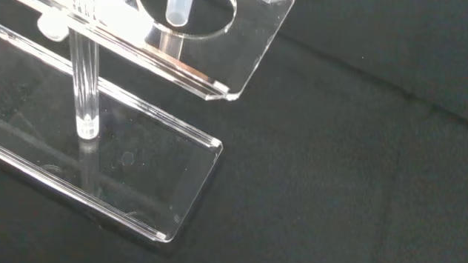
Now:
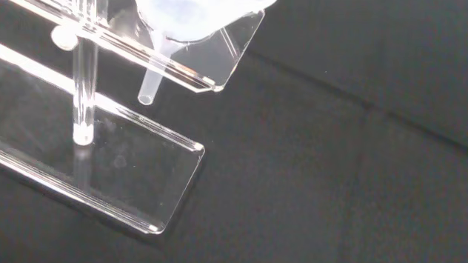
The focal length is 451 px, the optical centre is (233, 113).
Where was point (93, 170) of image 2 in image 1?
[98, 167]
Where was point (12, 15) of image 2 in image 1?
out of view
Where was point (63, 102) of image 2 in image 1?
[67, 89]
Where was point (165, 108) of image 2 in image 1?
[181, 97]
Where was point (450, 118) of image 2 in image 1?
out of view
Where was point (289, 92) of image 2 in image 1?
[319, 81]
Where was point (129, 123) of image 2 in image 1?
[140, 114]
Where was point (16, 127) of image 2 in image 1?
[15, 116]
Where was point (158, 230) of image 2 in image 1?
[167, 238]
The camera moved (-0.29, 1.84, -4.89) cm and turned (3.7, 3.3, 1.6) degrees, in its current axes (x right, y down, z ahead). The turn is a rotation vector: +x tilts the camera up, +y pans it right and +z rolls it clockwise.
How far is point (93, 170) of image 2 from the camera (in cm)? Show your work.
In image 1: (98, 167)
Lens distortion: small
Without the rotation = (98, 167) rotated by (-3.7, -3.3, -1.6) degrees = (70, 202)
Shift in y = 202 − 170 = 32 px
Pixels from centre = 202 − 113 = 89 px
Depth = (focal length × move down − pixels from centre × move ahead) ÷ shift = (451 × 1.84 − 89 × (-4.89)) ÷ 32 = (829.84 − (-435.21)) ÷ 32 = 1265.05 ÷ 32 = 39.5 cm
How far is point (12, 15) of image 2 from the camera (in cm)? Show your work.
In image 1: out of view, so can't triangulate
Depth ≈ 45.6 cm
